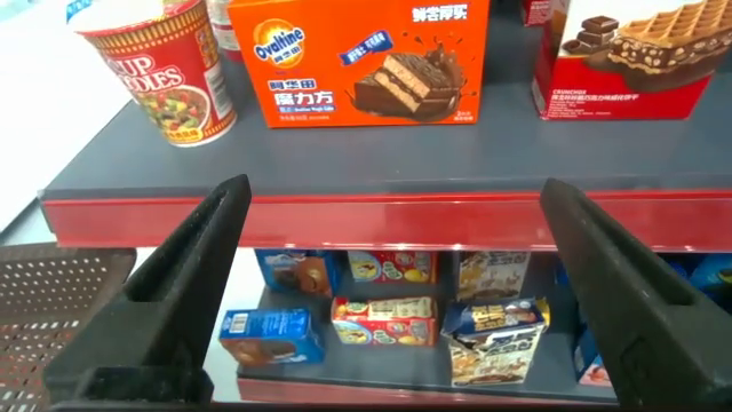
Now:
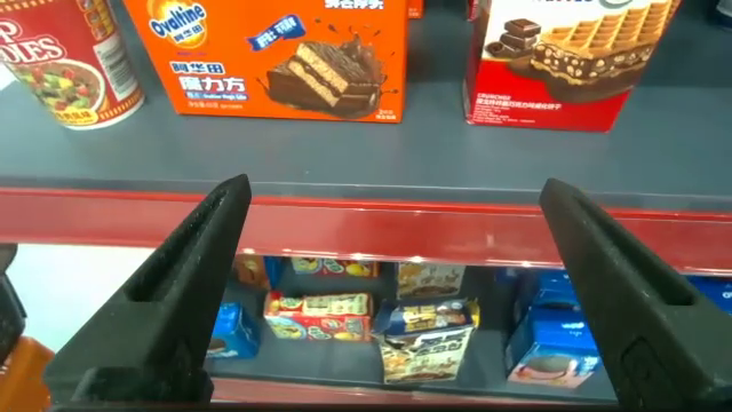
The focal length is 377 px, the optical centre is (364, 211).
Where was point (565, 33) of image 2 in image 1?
[643, 26]
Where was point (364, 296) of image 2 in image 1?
[427, 300]
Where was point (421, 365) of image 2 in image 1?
[490, 366]
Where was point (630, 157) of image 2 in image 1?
[715, 140]
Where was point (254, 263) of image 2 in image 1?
[317, 272]
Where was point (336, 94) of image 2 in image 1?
[418, 99]
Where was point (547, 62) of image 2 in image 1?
[624, 54]
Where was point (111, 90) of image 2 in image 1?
[214, 110]
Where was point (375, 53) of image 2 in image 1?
[457, 59]
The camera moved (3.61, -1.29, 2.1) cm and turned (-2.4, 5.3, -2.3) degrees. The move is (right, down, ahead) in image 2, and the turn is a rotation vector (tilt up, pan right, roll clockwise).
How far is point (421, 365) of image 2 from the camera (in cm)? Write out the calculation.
Match in image 1: (490, 366)
Lens distortion: small
Without the rotation = (490, 366) rotated by (2.4, -5.3, 2.3) degrees = (445, 348)
Disparity in x = 445 - 421 = 24 px
Pixels from centre = 445 - 364 = 81 px
Depth = (focal length * move right - pixels from centre * move ahead) / disparity = (377 * 3.61 - 81 * 2.1) / 24 = (1360.97 - 170.1) / 24 = 1190.87 / 24 = 49.6 cm
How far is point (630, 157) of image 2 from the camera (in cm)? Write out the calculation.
Match in image 1: (715, 140)
Lens distortion: small
Without the rotation = (715, 140) rotated by (2.4, -5.3, 2.3) degrees = (660, 142)
Disparity in x = 660 - 630 = 30 px
Pixels from centre = 660 - 364 = 296 px
Depth = (focal length * move right - pixels from centre * move ahead) / disparity = (377 * 3.61 - 296 * 2.1) / 30 = (1360.97 - 621.6) / 30 = 739.37 / 30 = 24.6 cm
